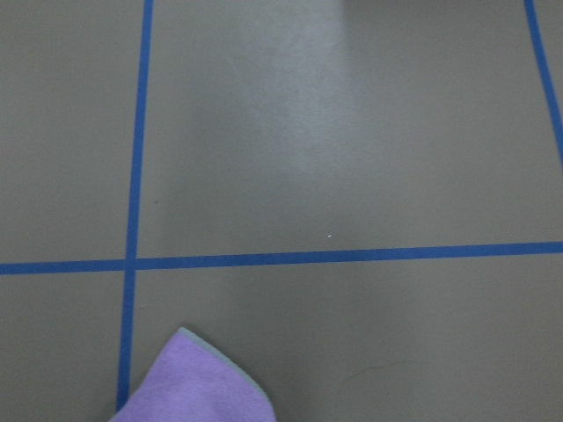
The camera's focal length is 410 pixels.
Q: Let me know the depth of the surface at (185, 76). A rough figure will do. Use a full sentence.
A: The estimated depth of the surface at (185, 76) from the camera is 41 cm.
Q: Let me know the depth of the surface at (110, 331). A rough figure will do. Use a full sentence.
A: The estimated depth of the surface at (110, 331) from the camera is 35 cm.
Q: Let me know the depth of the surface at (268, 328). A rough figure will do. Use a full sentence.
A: The estimated depth of the surface at (268, 328) from the camera is 34 cm.
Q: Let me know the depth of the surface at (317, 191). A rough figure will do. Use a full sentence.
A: The estimated depth of the surface at (317, 191) from the camera is 37 cm.
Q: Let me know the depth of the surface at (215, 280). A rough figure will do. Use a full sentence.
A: The estimated depth of the surface at (215, 280) from the camera is 36 cm.
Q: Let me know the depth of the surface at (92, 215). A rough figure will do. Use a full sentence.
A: The estimated depth of the surface at (92, 215) from the camera is 37 cm.
